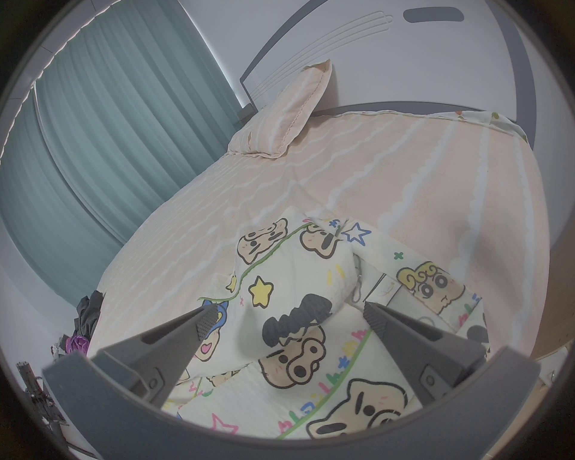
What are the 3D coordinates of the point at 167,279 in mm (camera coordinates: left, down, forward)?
(222, 92, 235)

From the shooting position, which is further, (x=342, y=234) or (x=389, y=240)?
(x=342, y=234)

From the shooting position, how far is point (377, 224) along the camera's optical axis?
0.138 metres

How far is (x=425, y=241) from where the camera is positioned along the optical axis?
0.344ft

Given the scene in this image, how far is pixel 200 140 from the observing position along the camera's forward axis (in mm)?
1194

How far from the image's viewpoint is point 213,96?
1.067 m

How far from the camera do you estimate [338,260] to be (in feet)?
0.287

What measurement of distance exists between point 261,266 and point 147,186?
1616mm

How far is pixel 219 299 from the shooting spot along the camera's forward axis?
140 millimetres

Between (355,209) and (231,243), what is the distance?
0.558ft

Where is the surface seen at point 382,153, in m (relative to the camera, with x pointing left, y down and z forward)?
(-0.161, -0.130, 0.222)

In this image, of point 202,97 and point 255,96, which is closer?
point 255,96

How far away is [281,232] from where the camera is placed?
0.129m

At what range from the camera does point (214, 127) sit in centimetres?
122.2

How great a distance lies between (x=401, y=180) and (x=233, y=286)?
0.234 m

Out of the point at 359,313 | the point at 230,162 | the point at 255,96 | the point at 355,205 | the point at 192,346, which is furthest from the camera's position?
the point at 255,96

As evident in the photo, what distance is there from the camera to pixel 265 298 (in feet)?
0.330

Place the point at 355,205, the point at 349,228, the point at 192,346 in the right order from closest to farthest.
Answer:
the point at 192,346, the point at 349,228, the point at 355,205

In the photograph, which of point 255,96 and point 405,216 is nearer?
point 405,216

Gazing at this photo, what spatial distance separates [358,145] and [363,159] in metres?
0.071

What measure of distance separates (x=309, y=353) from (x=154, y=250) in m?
0.519

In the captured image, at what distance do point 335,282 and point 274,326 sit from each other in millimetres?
46

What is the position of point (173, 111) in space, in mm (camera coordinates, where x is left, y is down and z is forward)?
(980, -1011, 931)
